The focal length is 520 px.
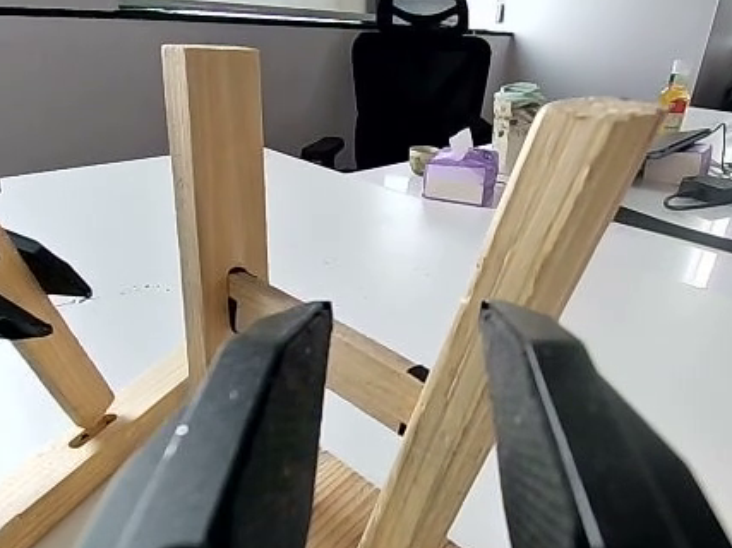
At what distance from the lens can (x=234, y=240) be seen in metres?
0.228

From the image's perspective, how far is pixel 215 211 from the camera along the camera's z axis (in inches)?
8.67

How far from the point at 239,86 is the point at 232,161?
29mm

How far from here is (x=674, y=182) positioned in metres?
0.853

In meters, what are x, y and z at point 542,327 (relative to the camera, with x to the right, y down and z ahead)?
(0.028, 0.009, 0.080)

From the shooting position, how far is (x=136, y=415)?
321mm

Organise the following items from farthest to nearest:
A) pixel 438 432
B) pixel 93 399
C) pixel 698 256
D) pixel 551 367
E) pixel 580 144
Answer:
pixel 698 256 > pixel 93 399 > pixel 438 432 > pixel 580 144 > pixel 551 367

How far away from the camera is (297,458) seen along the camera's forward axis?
77 millimetres

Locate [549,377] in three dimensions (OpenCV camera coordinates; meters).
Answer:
(0.024, 0.014, 0.067)

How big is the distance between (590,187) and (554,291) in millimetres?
26

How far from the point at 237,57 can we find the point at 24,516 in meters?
0.233

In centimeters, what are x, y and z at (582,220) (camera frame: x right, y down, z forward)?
(4.8, -1.2, 11.0)

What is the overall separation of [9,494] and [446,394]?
24.9 cm

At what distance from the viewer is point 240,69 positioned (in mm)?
215

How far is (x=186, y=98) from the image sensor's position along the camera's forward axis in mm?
206

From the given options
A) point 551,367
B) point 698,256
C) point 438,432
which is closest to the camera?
point 551,367

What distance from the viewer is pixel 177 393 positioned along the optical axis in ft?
1.128

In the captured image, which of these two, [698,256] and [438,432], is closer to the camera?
[438,432]

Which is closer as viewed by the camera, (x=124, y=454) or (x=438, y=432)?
(x=438, y=432)

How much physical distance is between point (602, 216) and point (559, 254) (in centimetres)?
1.3

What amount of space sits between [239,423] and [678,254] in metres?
0.651

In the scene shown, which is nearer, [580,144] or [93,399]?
[580,144]

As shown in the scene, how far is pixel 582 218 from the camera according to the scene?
4.33 inches
